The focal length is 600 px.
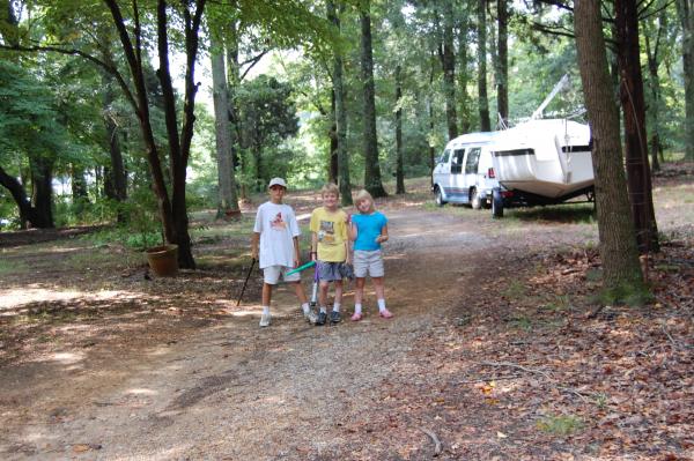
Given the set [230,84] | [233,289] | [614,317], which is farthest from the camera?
[230,84]

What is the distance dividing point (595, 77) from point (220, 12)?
26.9 ft

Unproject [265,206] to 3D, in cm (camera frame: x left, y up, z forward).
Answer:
(100, 30, 733)

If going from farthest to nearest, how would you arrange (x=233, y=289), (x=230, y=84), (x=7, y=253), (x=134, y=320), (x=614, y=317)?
(x=230, y=84), (x=7, y=253), (x=233, y=289), (x=134, y=320), (x=614, y=317)

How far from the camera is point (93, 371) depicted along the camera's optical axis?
607cm

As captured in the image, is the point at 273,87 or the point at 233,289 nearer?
the point at 233,289

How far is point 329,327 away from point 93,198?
35.5 metres

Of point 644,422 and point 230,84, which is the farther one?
point 230,84

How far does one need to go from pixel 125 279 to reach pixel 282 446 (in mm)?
7963

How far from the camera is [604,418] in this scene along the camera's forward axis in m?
3.87

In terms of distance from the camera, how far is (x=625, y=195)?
6.08 metres

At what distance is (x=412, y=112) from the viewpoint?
2734cm

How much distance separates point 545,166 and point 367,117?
12100 mm

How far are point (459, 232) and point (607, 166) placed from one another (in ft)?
26.0

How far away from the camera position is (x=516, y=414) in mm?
4078

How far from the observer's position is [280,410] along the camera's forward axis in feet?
15.0

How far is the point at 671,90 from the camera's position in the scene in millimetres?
29672

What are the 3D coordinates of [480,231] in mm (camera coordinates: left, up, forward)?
(-3086, -27, 13750)

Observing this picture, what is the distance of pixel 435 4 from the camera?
21656 millimetres

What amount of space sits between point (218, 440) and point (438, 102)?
74.6ft

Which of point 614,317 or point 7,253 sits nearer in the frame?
point 614,317

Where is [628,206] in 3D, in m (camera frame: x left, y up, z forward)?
(-2.86, 0.25, 6.05)

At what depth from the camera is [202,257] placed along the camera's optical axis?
1316cm
